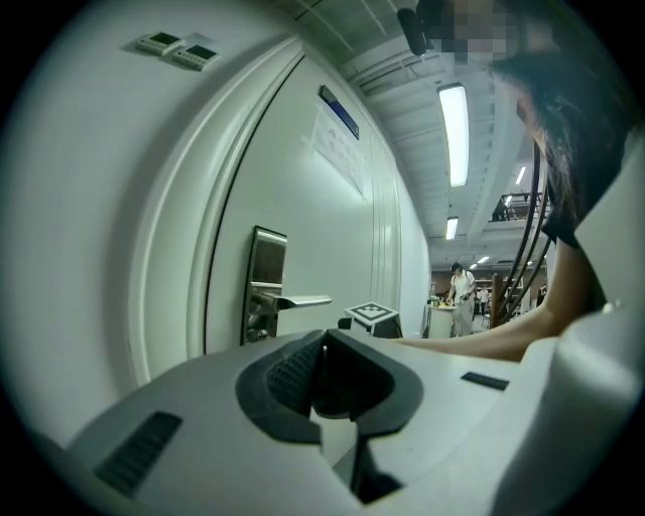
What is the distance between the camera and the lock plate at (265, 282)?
26.2 centimeters
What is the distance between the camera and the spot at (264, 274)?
26.1 centimeters
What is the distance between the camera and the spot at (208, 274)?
20.0 centimeters
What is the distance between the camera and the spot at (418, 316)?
188.1 centimeters
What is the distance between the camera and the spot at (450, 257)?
342.5 centimeters
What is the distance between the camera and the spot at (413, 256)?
151.9 centimeters
